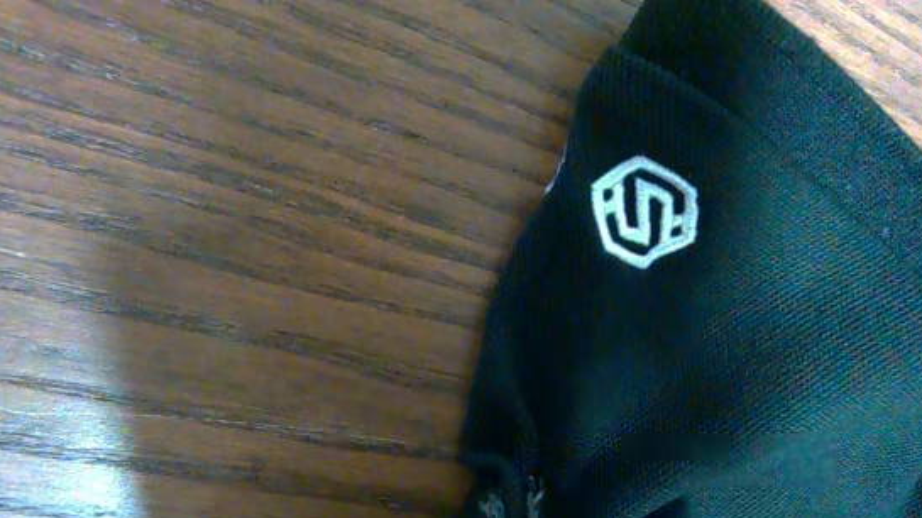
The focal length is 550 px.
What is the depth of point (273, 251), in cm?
8.4
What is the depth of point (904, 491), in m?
0.135
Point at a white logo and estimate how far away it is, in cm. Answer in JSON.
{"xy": [642, 195], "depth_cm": 10.1}
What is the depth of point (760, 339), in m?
0.107
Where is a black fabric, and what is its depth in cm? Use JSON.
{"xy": [762, 400], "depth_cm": 10.6}
